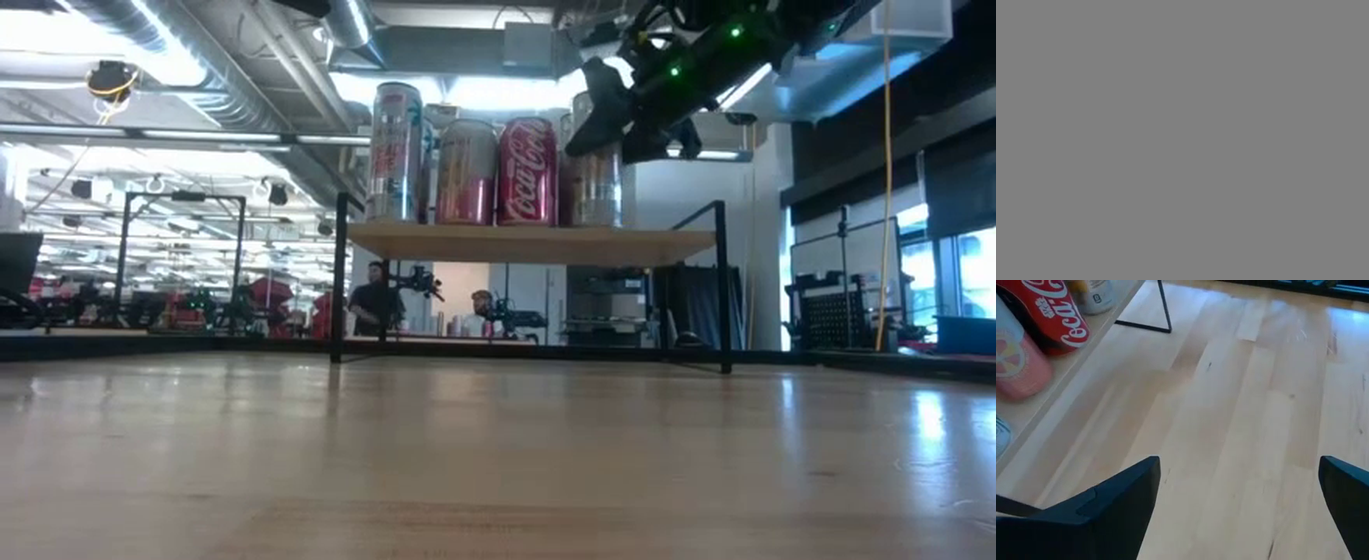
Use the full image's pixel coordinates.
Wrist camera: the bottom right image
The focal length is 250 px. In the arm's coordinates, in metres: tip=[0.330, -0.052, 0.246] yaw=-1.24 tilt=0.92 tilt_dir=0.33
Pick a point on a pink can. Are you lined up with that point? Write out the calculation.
Pink can: pixel (997, 354)
Where the gripper would land if lowered vertically: (1221, 543)
Gap right in the picture ≈ -0.199 m
Gap up in the picture ≈ 0.125 m
Picture right, in the arm's axes = (cos(yaw), sin(yaw)) = (cos(-1.24), sin(-1.24)) = (0.325, -0.946)
Picture up, in the arm's axes = (-sin(yaw), cos(yaw)) = (0.946, 0.325)
Move = gap right · picture right + gap up · picture up = -0.199 · (0.325, -0.946) + 0.125 · (0.946, 0.325) = (0.054, 0.229) m
New position = tip + move = (0.330, -0.052) + (0.054, 0.229) = (0.384, 0.177) m
Distance to move = √(0.054² + 0.229²) = 0.235 m
Lined up (within 0.02 m)? 0.235 ≥ 0.02, so no
